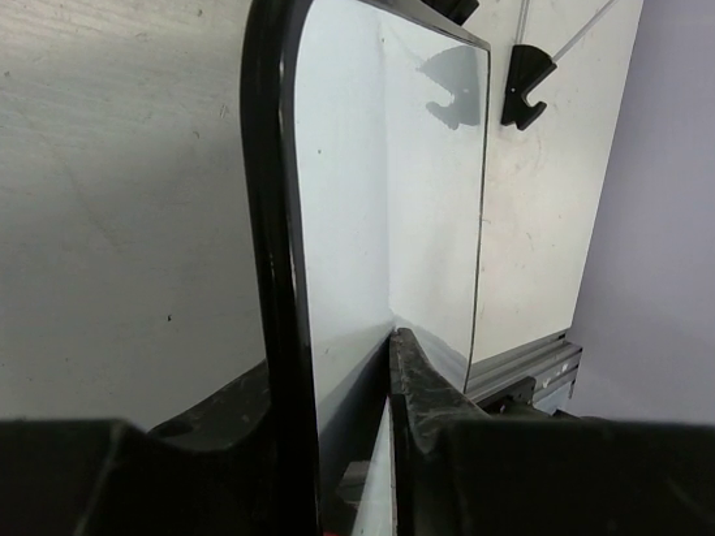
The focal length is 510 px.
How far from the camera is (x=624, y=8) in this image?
0.647 m

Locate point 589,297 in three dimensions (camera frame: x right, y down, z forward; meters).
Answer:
(0.374, 0.047, 0.811)

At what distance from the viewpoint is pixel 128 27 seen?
8.72 inches

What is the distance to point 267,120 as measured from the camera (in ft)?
0.242

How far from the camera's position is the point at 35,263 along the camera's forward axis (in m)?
0.216

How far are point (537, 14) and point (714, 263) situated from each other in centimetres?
46.0

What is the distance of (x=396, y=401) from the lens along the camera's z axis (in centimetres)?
9.0

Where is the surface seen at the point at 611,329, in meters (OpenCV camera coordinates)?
(0.402, 0.098, 0.793)

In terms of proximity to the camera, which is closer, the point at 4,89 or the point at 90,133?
the point at 4,89

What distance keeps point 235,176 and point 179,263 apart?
55mm

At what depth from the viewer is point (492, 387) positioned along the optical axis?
1.991ft

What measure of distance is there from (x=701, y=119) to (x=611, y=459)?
33.13 inches

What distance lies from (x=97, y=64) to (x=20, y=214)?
6.9 centimetres

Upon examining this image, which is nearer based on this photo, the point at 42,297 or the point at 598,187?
the point at 42,297

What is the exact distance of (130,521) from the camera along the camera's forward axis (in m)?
0.031

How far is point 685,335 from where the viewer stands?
2.386 ft

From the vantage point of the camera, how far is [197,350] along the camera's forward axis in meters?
0.285

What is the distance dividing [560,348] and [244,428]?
798mm

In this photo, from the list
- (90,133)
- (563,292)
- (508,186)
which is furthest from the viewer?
(563,292)

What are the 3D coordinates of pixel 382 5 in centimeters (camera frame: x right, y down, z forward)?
(0.6, -6.7, 13.0)

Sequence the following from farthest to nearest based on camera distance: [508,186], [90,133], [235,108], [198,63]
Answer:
1. [508,186]
2. [235,108]
3. [198,63]
4. [90,133]

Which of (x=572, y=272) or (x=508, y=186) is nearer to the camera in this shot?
(x=508, y=186)
